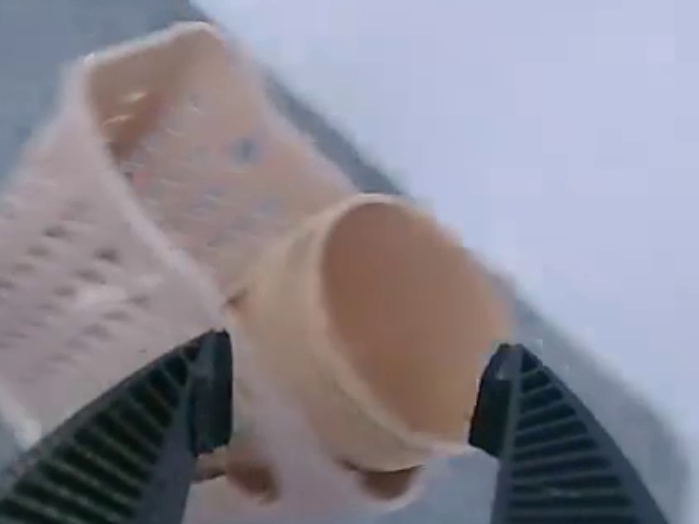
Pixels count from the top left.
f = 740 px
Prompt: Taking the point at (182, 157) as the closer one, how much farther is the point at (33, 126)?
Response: 7.2 centimetres

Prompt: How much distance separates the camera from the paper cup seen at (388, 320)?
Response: 24.3 centimetres

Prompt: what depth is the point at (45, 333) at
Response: 25.8 centimetres

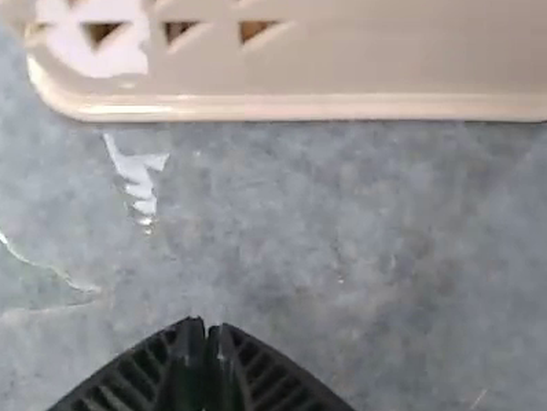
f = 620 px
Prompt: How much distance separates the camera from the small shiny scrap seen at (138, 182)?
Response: 15.4 centimetres

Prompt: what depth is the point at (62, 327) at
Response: 14.4 centimetres

